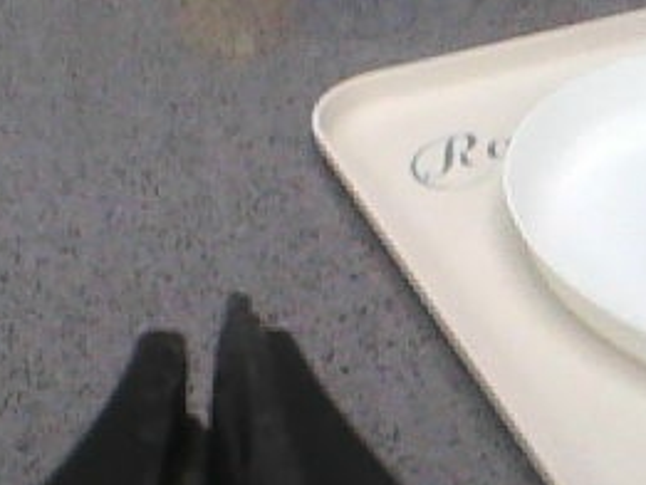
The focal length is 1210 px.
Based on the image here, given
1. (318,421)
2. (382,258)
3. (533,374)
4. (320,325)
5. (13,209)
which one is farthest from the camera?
(13,209)

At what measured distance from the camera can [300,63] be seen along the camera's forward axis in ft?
1.707

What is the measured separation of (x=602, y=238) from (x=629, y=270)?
0.019 metres

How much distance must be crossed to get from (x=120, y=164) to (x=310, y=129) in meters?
0.075

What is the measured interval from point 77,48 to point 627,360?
301 millimetres

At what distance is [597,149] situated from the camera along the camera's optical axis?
436 millimetres

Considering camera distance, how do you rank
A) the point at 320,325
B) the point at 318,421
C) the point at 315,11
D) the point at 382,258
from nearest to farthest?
1. the point at 318,421
2. the point at 320,325
3. the point at 382,258
4. the point at 315,11

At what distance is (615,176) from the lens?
16.83 inches

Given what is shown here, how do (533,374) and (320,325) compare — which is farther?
(320,325)

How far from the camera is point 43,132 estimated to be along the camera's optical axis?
483mm

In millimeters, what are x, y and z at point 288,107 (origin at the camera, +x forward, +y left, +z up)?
(488, 14, 54)

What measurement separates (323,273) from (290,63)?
0.153 m

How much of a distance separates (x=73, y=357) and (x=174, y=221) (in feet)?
0.249

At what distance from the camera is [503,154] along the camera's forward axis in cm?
44.4

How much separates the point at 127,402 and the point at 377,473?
0.024m

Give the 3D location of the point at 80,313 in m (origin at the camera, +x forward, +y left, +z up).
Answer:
(0.385, 0.077, -0.023)

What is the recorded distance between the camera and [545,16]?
54.5 cm

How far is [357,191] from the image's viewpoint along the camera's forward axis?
0.412 meters

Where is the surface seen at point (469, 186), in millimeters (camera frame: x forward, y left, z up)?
(429, -51, 20)

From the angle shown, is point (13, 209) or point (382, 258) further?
point (13, 209)

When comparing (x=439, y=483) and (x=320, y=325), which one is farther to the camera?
(x=320, y=325)

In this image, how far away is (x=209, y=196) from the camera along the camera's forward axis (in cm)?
43.6

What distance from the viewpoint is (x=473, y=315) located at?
1.222 ft
